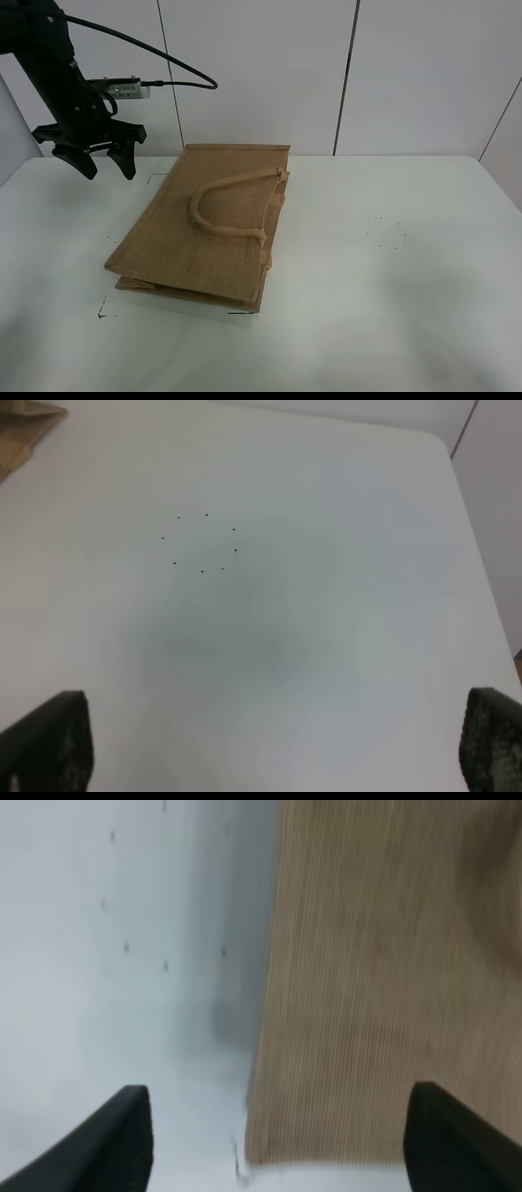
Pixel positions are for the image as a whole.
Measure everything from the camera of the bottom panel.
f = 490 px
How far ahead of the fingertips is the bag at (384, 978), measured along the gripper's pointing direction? Approx. 13.0 cm.
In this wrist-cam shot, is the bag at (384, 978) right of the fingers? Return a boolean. True
